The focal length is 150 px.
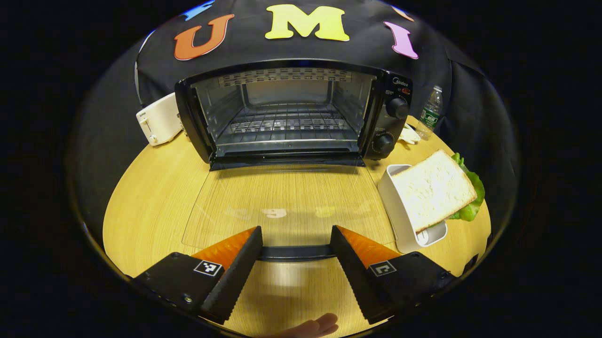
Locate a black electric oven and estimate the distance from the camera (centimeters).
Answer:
(292, 113), 32.6 centimeters

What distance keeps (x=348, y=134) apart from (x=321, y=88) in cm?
19.1

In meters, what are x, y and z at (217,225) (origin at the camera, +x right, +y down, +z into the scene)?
(-0.108, 0.080, 0.166)

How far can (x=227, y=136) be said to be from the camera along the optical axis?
9.46 inches

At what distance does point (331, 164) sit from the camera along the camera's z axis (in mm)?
235

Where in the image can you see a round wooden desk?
(155,197)

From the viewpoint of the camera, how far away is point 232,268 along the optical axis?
0.235 ft

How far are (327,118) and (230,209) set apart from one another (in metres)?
0.27

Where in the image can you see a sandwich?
(437, 188)

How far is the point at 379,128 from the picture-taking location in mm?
188

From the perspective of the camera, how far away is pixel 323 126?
0.28 meters

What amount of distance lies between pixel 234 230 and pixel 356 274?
0.15 m

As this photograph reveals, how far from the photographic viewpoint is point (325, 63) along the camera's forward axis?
0.413ft

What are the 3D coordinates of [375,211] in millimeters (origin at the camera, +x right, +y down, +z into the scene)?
(105, 62, 181)

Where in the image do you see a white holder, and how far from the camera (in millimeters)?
[400, 216], 152 millimeters

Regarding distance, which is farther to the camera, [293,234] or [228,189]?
[228,189]

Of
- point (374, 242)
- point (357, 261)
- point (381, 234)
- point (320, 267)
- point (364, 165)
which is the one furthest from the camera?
point (364, 165)

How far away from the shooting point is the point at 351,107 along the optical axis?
24.1cm

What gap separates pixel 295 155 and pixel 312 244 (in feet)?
0.48

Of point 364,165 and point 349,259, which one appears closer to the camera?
point 349,259

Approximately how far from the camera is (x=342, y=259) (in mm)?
108

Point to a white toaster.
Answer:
(159, 119)
